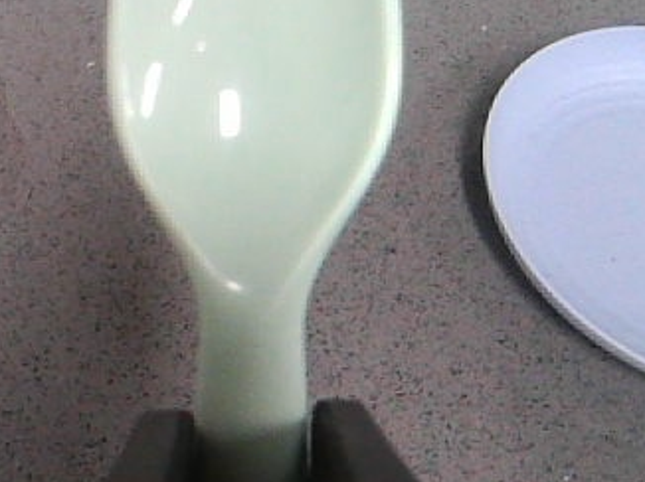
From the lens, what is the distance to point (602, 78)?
549mm

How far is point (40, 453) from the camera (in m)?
0.392

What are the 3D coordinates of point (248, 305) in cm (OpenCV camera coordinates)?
(-1.0, 0.9, 12.8)

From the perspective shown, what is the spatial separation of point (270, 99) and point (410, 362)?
32.1 centimetres

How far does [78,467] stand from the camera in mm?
392

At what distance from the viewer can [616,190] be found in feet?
1.686

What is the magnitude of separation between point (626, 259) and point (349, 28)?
1.264 ft

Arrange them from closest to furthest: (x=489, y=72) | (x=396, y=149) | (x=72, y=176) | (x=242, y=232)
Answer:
(x=242, y=232) < (x=72, y=176) < (x=396, y=149) < (x=489, y=72)

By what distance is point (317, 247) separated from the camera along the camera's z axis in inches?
5.16

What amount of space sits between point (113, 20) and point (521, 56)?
45.7 centimetres

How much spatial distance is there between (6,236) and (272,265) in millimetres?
346

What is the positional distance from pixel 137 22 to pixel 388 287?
0.334 meters

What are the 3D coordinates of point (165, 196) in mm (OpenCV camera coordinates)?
(-22, -6, 135)

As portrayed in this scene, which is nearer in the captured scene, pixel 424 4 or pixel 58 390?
pixel 58 390

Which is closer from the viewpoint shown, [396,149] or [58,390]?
[58,390]

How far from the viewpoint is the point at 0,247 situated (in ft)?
1.451

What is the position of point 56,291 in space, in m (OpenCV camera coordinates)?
(-0.121, 0.023, 0.435)

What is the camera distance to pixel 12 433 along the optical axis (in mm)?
394

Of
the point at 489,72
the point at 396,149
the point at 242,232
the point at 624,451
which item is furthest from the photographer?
the point at 489,72

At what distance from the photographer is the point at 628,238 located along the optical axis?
0.498 m

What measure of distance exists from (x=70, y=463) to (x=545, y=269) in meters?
0.234

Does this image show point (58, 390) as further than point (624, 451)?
No

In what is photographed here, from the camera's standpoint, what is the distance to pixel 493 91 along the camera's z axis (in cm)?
55.0
